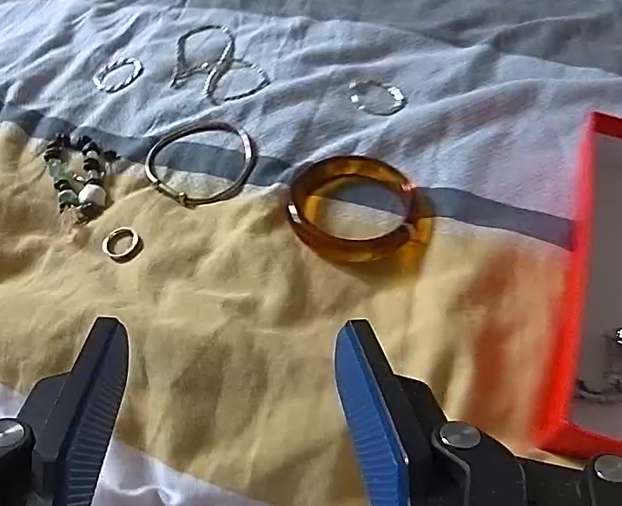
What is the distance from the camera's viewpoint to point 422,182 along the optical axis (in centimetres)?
32.1

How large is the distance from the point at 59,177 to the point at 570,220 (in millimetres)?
328

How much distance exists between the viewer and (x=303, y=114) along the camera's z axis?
14.11 inches

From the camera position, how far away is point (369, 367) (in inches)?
4.10

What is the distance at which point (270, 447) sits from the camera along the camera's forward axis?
21.8cm

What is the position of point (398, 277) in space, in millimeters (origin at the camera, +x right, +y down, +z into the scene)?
(46, 13, 282)

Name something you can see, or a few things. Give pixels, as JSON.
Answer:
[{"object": "silver hoop", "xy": [201, 162]}, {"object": "amber bangle", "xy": [360, 221]}, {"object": "bead bracelet", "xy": [82, 185]}]

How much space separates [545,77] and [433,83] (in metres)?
0.098

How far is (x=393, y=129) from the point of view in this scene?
1.148ft

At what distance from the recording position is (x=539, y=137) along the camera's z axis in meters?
0.344

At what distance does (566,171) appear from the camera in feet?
1.066

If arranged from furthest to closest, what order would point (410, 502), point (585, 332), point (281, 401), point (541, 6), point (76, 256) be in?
point (541, 6) → point (76, 256) → point (585, 332) → point (281, 401) → point (410, 502)

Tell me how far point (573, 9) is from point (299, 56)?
0.972 feet

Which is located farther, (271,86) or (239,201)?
(271,86)

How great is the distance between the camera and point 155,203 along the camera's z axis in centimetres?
31.2

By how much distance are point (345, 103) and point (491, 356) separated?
0.206 metres

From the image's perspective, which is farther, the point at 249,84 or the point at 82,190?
the point at 249,84

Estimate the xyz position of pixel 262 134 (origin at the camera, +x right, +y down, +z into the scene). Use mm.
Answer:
(-31, -78, 346)
